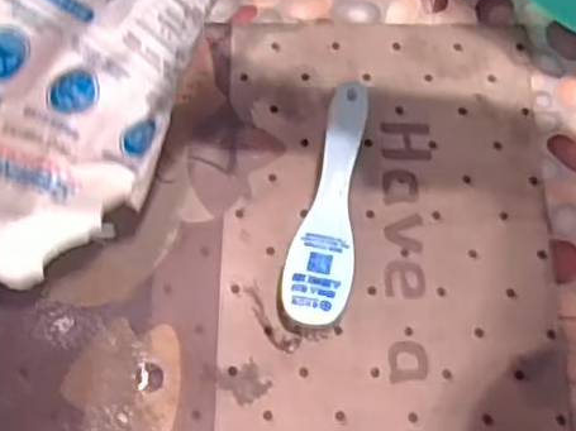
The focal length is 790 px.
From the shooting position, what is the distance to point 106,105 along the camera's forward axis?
0.47 m

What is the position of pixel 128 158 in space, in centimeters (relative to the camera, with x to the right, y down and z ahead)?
(-10.2, -3.6, 50.3)

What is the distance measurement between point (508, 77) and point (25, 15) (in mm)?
408

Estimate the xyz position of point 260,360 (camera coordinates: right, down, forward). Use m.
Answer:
(-0.019, 0.102, 0.542)

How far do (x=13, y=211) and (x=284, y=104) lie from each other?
0.25m

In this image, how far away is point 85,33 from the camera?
435mm

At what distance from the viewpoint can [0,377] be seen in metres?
0.54

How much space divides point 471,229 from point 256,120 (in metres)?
0.19

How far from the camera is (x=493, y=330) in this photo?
0.55 metres

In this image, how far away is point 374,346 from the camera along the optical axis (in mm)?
547

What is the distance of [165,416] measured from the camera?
52.6 cm

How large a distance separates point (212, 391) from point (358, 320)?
0.12 metres

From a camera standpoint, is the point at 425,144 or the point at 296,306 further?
the point at 425,144

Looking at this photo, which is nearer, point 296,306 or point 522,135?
point 296,306

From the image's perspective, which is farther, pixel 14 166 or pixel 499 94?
pixel 499 94

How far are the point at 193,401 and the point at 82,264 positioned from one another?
5.36 inches

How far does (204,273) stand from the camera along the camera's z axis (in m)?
0.57

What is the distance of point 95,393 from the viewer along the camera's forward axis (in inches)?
20.99

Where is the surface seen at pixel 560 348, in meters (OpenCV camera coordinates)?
(0.191, 0.094, 0.554)

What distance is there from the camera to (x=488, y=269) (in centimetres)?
57.7

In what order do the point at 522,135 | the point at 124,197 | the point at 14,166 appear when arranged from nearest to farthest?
the point at 14,166 < the point at 124,197 < the point at 522,135

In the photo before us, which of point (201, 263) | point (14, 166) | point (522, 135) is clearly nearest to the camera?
point (14, 166)

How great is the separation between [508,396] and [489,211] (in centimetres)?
14.3
